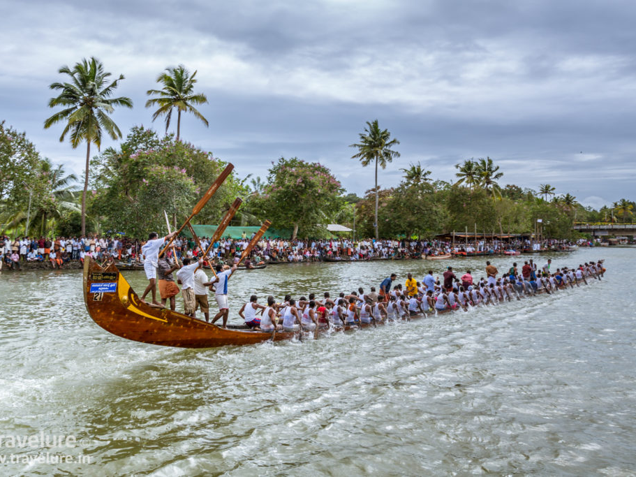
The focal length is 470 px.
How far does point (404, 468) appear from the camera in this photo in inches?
251

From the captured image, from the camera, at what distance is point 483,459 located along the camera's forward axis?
21.8ft

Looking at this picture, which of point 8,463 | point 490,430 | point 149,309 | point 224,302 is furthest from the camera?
point 224,302

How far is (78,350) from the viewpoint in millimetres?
11052

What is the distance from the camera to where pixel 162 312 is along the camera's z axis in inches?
382

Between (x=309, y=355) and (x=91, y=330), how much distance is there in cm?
661

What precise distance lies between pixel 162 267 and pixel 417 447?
791cm

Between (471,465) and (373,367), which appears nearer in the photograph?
(471,465)

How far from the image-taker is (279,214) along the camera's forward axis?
4236 cm

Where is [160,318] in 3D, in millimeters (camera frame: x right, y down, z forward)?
(-3292, 1668, 9735)

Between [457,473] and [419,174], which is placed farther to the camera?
[419,174]

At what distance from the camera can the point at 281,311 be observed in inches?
518

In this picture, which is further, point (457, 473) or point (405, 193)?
point (405, 193)

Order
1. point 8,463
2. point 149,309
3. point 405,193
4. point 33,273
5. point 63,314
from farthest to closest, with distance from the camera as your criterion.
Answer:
point 405,193, point 33,273, point 63,314, point 149,309, point 8,463

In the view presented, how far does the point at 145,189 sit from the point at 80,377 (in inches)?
913

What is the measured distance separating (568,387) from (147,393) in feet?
27.4

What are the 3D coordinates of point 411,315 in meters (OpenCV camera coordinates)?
(3.25, 2.67, 16.30)

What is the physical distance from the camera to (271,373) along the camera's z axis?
9776 millimetres

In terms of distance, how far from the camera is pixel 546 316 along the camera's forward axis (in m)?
17.9

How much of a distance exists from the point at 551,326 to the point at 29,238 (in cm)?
2939

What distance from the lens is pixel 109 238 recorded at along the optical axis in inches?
1239

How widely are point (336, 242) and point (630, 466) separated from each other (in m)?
37.5

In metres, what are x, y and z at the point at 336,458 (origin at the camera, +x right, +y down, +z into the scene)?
(0.25, 3.09, 6.56)
